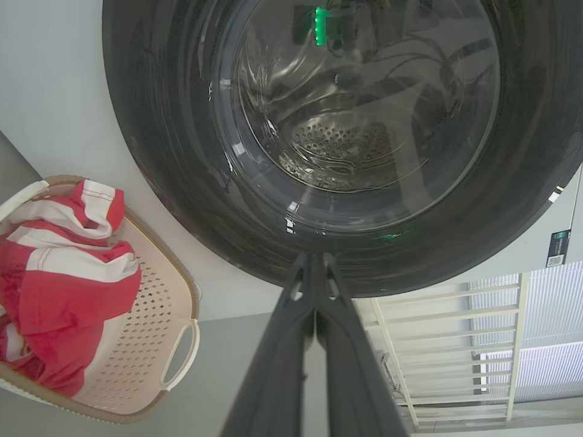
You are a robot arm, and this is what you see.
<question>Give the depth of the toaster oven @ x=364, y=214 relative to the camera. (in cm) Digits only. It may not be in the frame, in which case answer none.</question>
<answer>none</answer>
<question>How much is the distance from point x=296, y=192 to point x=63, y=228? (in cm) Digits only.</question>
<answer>27.5</answer>
